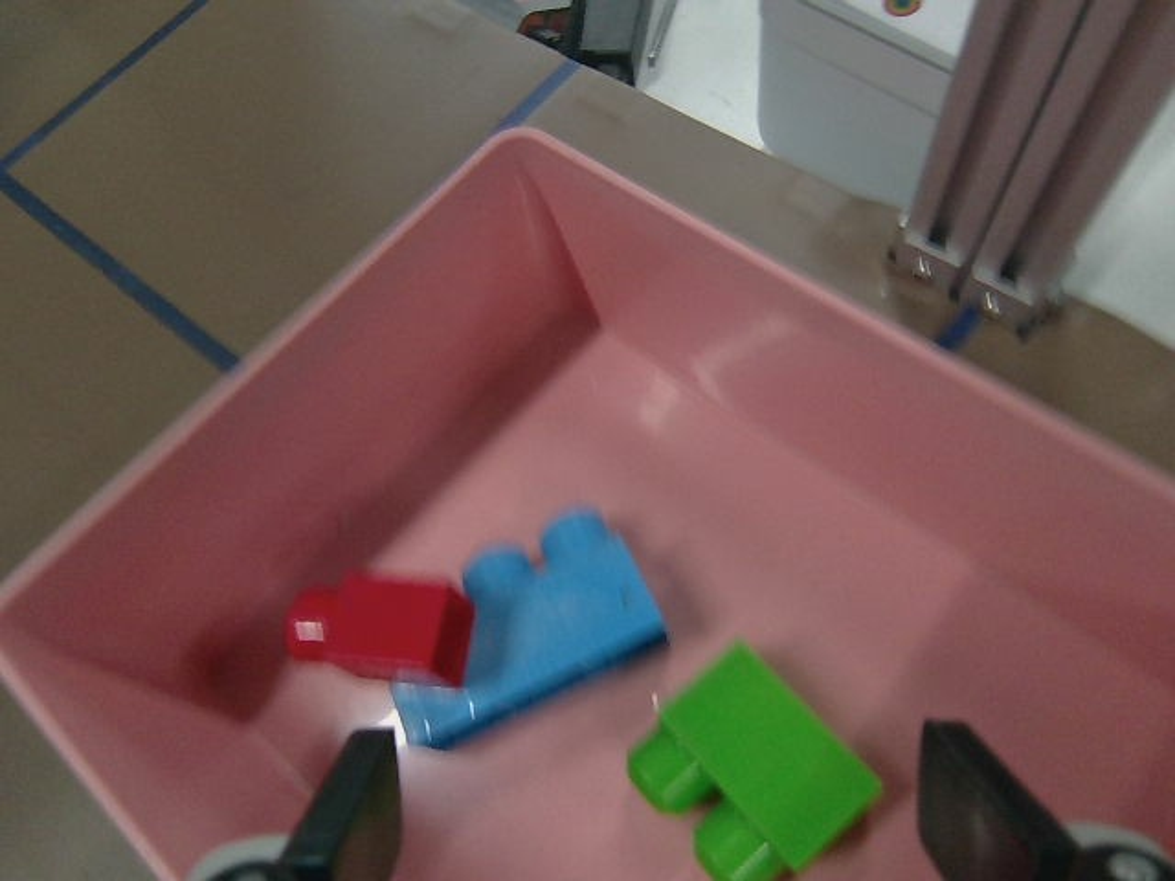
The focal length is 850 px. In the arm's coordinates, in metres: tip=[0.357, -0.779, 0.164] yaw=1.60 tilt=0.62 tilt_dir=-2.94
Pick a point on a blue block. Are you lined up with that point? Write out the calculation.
Blue block: pixel (557, 623)
Going straight down, the gripper lands at: (682, 811)
Offset right in the image ≈ -0.038 m
Offset up in the image ≈ 0.060 m
Image right, in the arm's axes = (cos(yaw), sin(yaw)) = (cos(1.60), sin(1.60)) = (-0.029, 1.000)
Image up, in the arm's axes = (-sin(yaw), cos(yaw)) = (-1.000, -0.029)
Move = offset right × image right + offset up × image up = -0.038 × (-0.029, 1.000) + 0.060 × (-1.000, -0.029) = (-0.059, -0.040) m
Target = tip + move = (0.357, -0.779) + (-0.059, -0.040) = (0.298, -0.819) m
Length of the move = √((-0.059)² + (-0.040)²) = 0.071 m
Lined up (within 0.02 m)? 0.071 ≥ 0.02, so no
